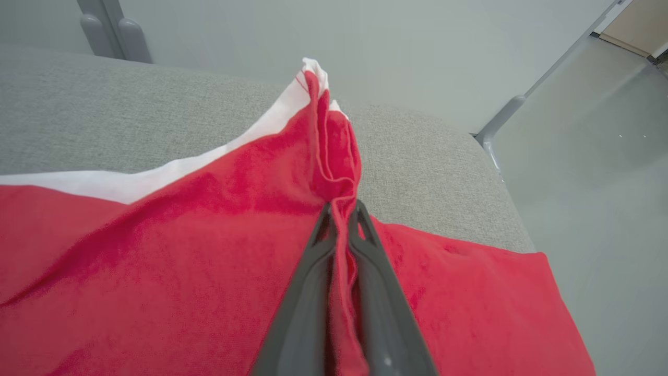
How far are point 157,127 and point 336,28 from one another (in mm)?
446

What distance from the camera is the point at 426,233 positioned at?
0.657ft

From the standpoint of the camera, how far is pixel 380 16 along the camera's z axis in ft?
1.675

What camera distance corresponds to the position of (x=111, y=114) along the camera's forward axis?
0.202m

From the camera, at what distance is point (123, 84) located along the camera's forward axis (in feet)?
0.746

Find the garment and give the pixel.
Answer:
(156, 250)

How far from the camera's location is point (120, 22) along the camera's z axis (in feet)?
1.542

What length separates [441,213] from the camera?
240 mm

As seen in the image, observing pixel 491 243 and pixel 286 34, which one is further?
pixel 286 34

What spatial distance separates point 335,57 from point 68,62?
46.4 cm

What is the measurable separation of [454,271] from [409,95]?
60.5 cm

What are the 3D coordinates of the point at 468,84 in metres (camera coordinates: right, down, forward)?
(0.354, -0.268, 0.666)

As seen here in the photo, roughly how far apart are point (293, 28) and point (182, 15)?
0.212 metres

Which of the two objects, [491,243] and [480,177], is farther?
[480,177]

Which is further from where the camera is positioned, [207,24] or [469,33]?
[469,33]

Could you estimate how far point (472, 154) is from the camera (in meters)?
0.323

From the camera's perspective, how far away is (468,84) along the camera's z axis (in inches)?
26.19

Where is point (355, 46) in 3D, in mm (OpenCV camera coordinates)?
(48, -308, 558)
